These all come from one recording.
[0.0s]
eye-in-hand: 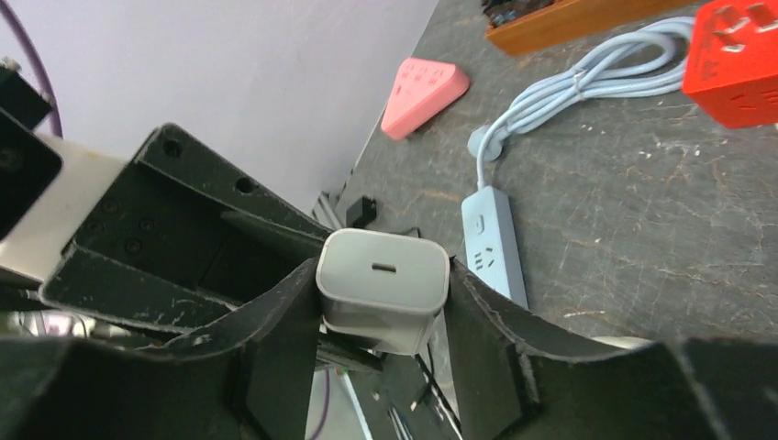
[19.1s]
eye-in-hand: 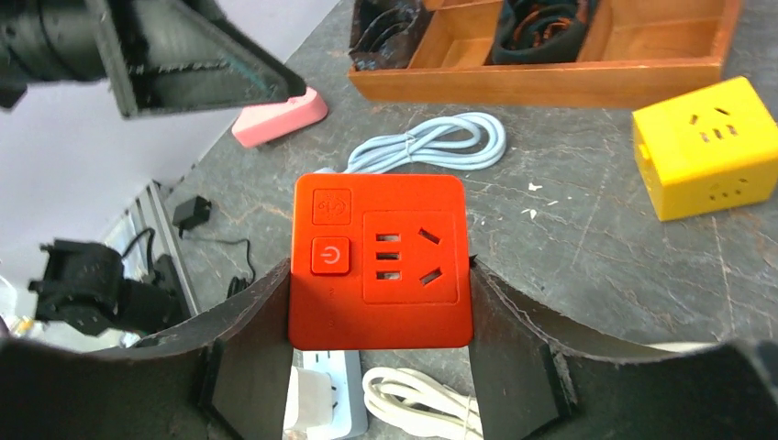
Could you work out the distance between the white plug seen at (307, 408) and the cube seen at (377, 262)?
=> Approx. 8.2 inches.
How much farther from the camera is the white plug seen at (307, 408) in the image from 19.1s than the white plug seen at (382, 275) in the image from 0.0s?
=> 6.3 inches.
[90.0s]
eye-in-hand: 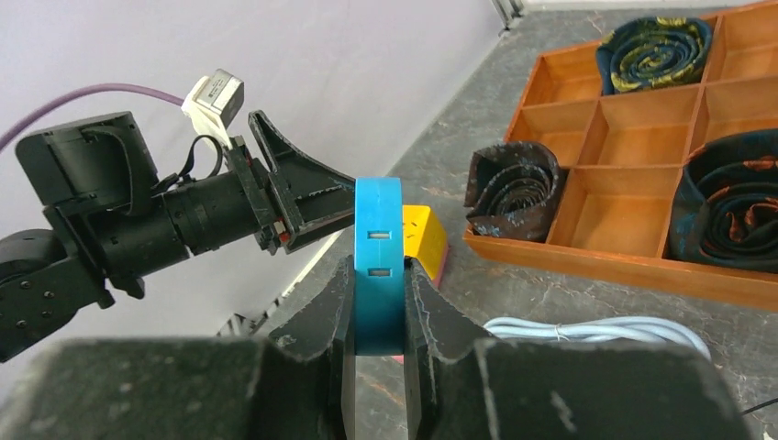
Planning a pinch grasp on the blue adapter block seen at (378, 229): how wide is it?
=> Approx. 0.6 inches.
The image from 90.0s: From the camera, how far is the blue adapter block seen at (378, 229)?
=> Approx. 5.2 inches.
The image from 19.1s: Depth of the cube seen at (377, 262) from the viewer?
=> Approx. 5.1 inches.
